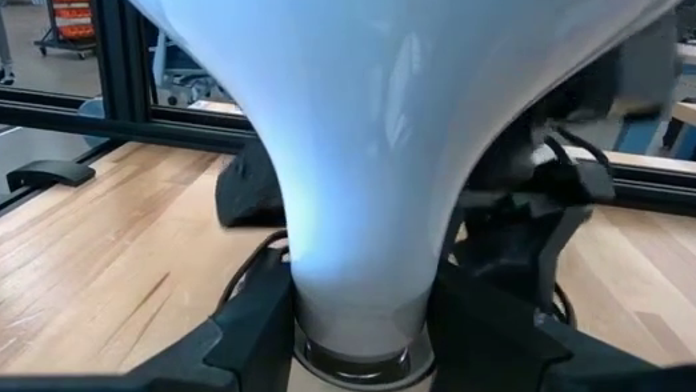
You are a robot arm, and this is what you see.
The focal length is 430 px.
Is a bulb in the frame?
yes
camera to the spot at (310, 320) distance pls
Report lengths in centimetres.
approx. 9.3 centimeters
